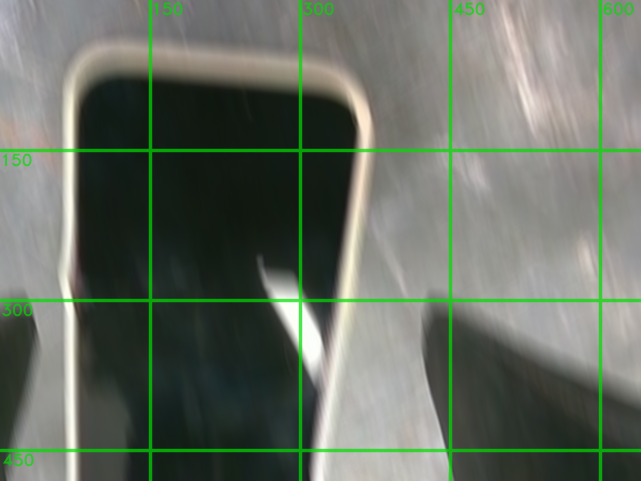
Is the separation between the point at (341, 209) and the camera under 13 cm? No
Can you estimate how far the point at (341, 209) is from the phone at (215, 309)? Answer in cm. It comes to 4.3 cm.
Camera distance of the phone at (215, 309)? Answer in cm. About 18.0 cm.
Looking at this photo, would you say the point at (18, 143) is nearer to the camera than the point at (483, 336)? No
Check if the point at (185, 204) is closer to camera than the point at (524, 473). No
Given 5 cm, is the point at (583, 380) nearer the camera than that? No
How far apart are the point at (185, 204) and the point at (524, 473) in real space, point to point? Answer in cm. About 10.1 cm.
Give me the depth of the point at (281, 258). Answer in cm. Depth: 17.5 cm.
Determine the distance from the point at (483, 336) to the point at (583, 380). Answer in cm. They're about 2.2 cm apart.
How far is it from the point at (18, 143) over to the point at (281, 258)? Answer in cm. They're about 7.8 cm apart.
